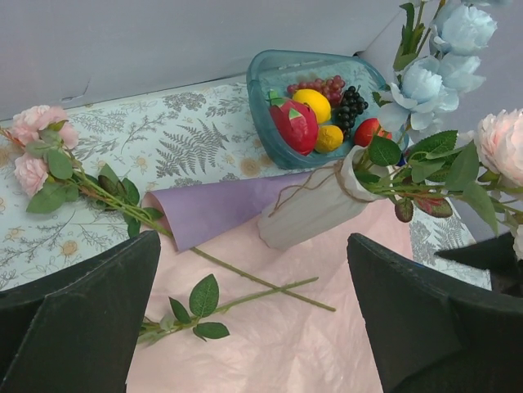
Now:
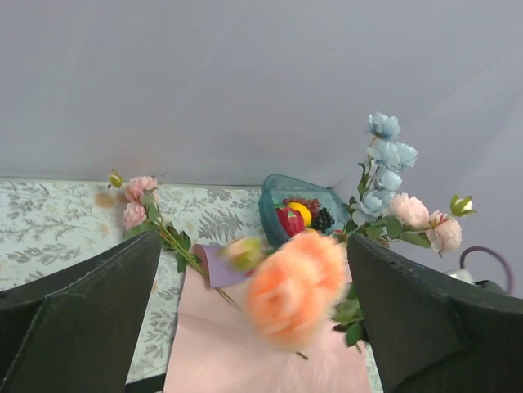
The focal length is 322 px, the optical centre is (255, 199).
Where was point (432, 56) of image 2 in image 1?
out of view
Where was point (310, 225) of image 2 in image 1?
[330, 119]
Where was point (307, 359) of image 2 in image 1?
[335, 310]
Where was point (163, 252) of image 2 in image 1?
[102, 215]
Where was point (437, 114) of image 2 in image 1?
out of view
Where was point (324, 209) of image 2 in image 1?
[352, 88]
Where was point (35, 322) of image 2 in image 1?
on the gripper
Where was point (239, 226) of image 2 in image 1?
[222, 143]
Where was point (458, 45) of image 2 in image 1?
out of view
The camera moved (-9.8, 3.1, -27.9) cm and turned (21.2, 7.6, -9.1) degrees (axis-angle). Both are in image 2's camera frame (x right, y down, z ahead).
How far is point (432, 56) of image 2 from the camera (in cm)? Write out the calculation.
Match in image 1: out of view, so can't triangulate
Estimated depth ≈ 80.5 cm
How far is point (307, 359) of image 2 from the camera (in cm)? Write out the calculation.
Match in image 1: (335, 310)
Lens distortion: small
Without the rotation = (335, 310) rotated by (-21.2, -7.6, 9.1) degrees = (271, 477)
Parallax in y = 477 − 359 = 118 px
Pixels from centre = 477 − 199 = 278 px
Depth = (focal length × move down − pixels from centre × move ahead) ÷ parallax = (322 × 3.1 − 278 × (-27.9)) ÷ 118 = (998.2 − (-7756.2)) ÷ 118 = 8754.4 ÷ 118 = 74.2 cm
